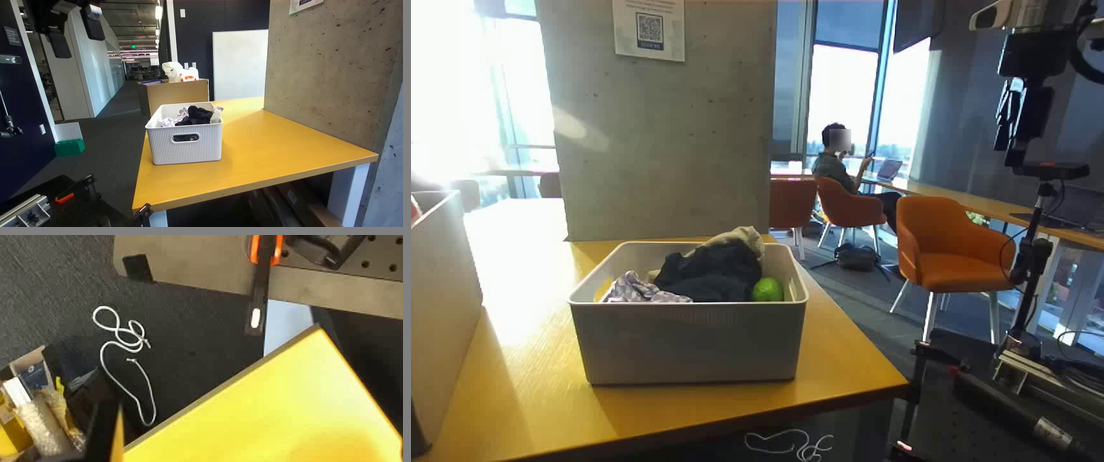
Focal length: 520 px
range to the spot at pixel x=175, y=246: 0.5 meters
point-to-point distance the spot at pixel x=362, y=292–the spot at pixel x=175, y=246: 0.2 meters
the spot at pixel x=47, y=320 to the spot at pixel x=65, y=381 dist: 0.2 meters
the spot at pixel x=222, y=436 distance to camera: 0.6 meters
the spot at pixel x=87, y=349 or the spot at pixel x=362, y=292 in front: the spot at pixel x=362, y=292
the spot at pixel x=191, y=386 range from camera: 1.4 meters
